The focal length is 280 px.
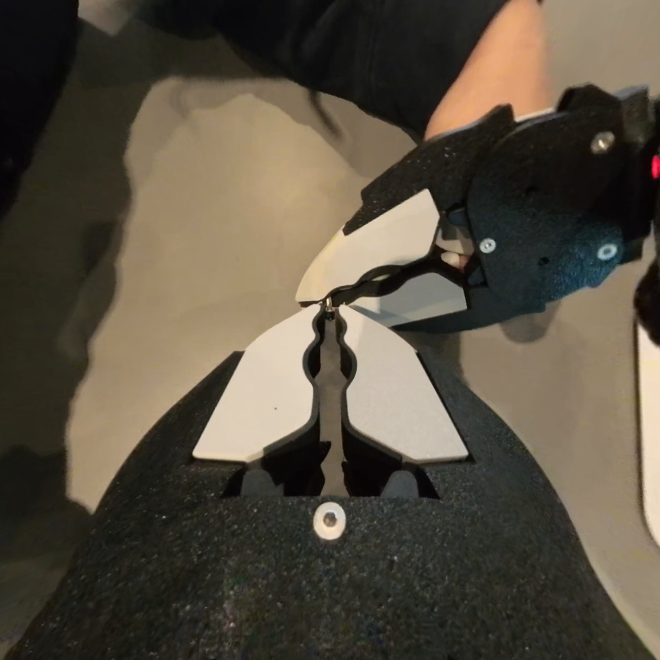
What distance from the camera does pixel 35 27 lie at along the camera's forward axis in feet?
0.571

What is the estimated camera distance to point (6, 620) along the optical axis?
158 millimetres

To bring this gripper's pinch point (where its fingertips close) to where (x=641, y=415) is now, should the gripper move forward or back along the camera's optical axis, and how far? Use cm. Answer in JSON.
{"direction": "forward", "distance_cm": 2.9}

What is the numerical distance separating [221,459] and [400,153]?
22.7 cm

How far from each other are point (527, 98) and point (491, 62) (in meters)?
0.025

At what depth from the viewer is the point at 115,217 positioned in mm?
198

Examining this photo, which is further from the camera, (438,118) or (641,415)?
(641,415)

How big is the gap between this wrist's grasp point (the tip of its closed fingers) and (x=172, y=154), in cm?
17.9

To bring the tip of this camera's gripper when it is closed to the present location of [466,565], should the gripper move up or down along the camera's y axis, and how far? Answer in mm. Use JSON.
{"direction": "down", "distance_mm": 47}

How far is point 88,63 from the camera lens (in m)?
0.219

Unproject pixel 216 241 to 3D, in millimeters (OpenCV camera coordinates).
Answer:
(-80, -62, 195)

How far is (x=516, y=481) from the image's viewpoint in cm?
5.8

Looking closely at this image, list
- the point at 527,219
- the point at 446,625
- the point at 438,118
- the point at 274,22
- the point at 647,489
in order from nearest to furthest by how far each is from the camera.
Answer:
the point at 446,625
the point at 527,219
the point at 438,118
the point at 647,489
the point at 274,22

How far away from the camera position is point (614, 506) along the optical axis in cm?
16.6

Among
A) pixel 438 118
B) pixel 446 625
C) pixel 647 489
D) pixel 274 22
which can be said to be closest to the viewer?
pixel 446 625

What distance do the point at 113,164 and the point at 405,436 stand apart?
10.60 inches

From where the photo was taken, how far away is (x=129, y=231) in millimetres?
196

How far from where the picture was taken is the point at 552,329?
0.184 meters

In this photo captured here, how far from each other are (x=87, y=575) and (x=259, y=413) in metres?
0.039

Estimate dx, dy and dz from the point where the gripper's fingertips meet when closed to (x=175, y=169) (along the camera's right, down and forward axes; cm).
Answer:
(-11.4, -10.8, 6.1)

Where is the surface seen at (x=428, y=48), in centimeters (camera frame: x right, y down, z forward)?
(5.3, -15.0, 14.7)

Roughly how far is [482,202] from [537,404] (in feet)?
0.460

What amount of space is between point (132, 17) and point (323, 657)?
38.7 centimetres

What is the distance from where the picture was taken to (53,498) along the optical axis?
168mm

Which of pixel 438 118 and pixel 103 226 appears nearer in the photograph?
pixel 438 118

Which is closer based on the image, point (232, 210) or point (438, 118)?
point (438, 118)

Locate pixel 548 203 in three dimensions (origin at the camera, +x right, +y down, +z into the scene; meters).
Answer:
(0.079, -0.046, 0.101)
